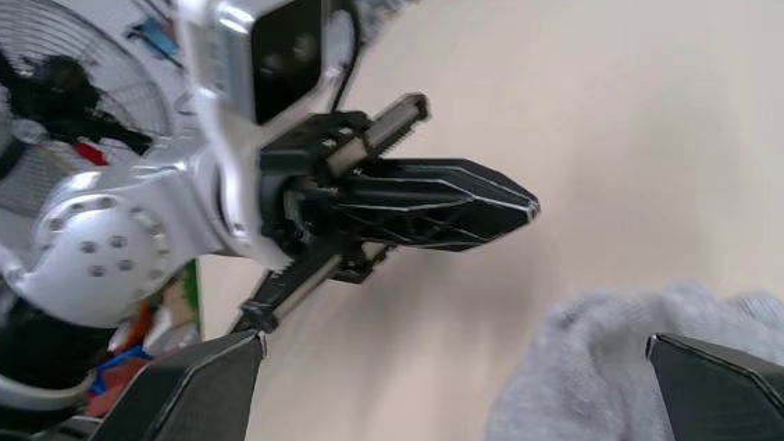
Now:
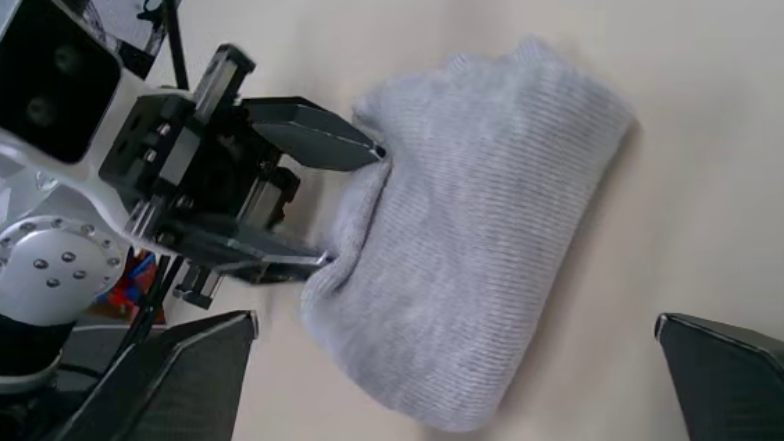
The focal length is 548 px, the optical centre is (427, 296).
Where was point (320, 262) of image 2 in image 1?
moved
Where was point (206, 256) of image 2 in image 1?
moved
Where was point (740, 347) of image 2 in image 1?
on the gripper
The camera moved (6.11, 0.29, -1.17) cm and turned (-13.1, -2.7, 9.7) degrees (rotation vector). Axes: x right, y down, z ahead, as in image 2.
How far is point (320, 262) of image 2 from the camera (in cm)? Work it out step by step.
Same point in image 1: it moved, so can't triangulate
Estimated depth ~ 18.6 cm
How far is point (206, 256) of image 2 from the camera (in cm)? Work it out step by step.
Same point in image 1: it moved, so can't triangulate
Estimated depth ~ 21.1 cm
